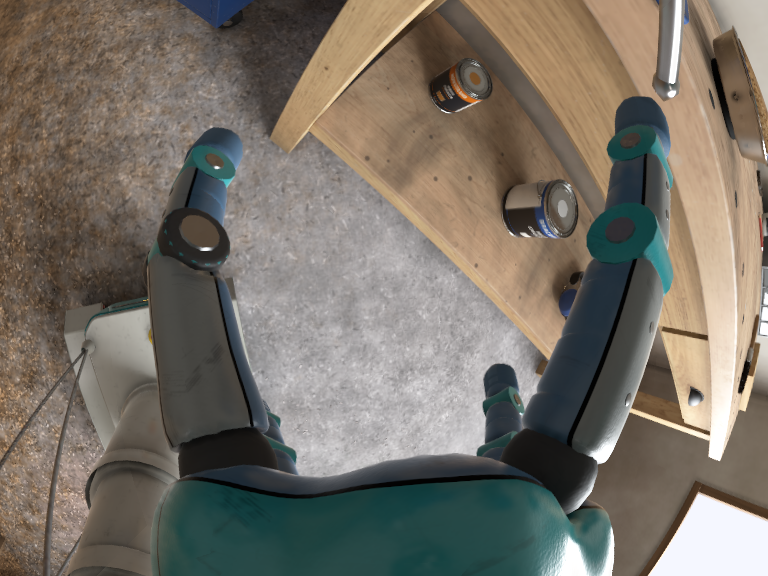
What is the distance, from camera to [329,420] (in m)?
1.010

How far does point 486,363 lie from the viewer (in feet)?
4.161

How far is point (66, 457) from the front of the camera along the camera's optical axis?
64.3 centimetres

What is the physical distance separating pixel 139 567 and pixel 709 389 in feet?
3.368

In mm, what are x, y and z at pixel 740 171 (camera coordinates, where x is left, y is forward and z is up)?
(-434, 251, 142)

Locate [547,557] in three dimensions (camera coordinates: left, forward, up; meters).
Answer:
(-0.017, 0.026, -0.027)

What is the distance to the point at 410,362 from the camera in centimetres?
111.4

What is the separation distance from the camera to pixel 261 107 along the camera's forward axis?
0.819 metres

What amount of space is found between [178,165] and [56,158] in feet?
1.208

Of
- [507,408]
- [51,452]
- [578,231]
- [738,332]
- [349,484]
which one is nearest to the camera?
[349,484]

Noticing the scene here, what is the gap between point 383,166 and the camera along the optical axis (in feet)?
2.403

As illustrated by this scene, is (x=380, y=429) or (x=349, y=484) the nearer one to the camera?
(x=349, y=484)

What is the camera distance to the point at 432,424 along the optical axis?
1.189 m

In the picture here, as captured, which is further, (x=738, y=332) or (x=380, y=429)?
(x=380, y=429)

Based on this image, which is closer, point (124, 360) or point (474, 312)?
point (124, 360)

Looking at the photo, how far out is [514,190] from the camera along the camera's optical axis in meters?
0.865

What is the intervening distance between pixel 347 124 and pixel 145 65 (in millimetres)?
616

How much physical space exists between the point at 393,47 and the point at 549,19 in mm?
605

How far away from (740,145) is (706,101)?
104mm

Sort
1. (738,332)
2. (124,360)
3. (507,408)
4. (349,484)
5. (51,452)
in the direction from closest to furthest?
(349,484) → (507,408) → (738,332) → (124,360) → (51,452)

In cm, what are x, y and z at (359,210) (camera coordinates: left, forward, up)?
(7.0, 98.0, 22.0)

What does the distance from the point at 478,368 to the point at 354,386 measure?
49.2cm

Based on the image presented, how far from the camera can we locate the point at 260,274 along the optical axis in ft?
2.882
